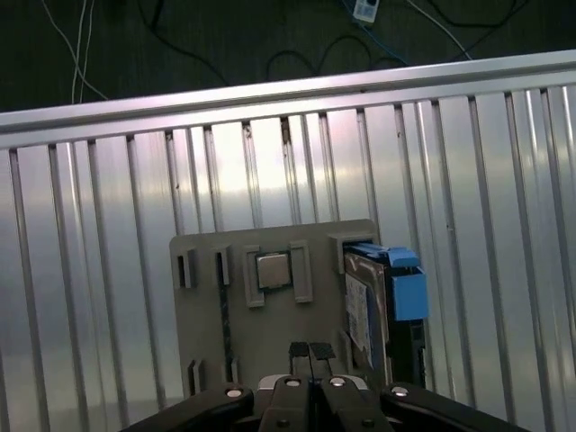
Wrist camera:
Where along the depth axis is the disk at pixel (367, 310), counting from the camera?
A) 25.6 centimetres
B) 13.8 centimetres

A)

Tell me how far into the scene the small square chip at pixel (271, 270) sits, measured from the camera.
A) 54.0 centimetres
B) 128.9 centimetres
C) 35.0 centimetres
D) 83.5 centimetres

C)

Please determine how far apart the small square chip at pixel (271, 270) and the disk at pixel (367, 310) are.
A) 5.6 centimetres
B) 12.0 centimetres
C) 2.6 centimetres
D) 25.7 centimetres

B)

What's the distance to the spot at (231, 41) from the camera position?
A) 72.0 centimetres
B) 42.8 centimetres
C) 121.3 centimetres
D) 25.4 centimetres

C)

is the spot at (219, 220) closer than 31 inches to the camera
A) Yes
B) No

A)

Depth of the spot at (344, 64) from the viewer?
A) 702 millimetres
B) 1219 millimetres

B)

